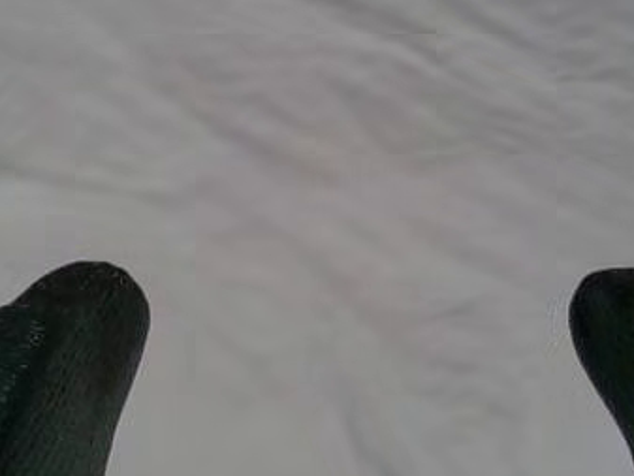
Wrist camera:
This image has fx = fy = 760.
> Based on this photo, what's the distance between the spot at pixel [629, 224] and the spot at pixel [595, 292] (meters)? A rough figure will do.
0.47m.
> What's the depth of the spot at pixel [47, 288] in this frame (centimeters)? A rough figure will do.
9cm.
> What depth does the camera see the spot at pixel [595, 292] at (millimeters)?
101mm.
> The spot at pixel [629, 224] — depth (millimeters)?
536mm.
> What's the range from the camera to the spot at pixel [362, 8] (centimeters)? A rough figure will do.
70cm.
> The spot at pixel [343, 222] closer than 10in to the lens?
No.
